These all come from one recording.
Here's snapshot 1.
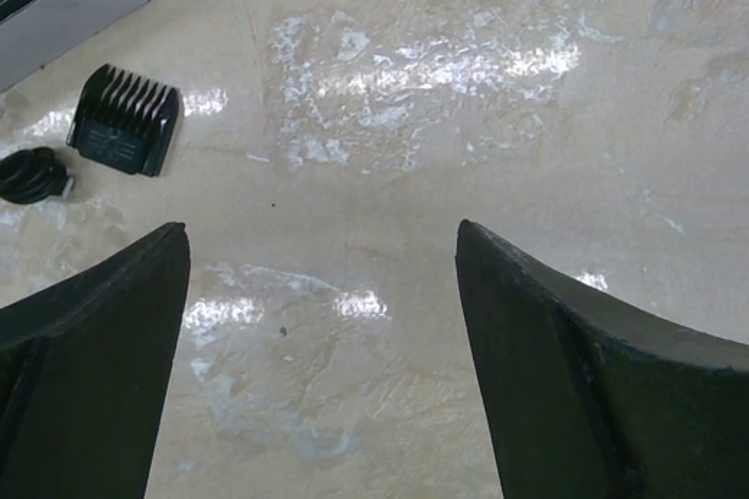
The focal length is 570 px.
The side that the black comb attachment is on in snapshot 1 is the left.
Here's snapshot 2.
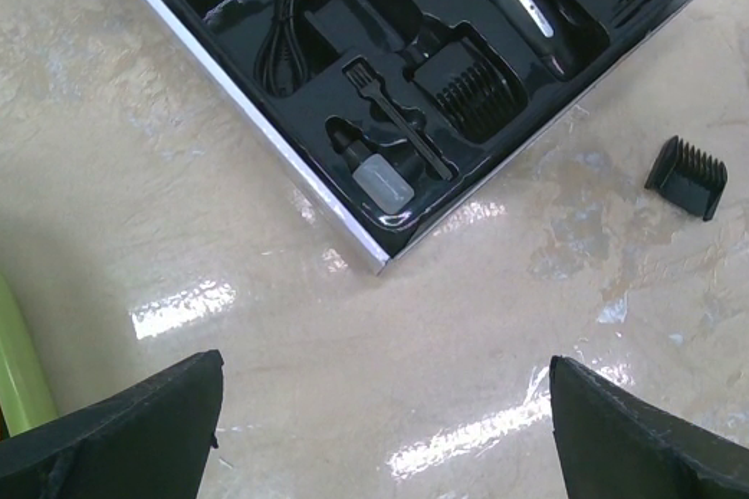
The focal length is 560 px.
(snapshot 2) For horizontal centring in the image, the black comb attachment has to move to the left.
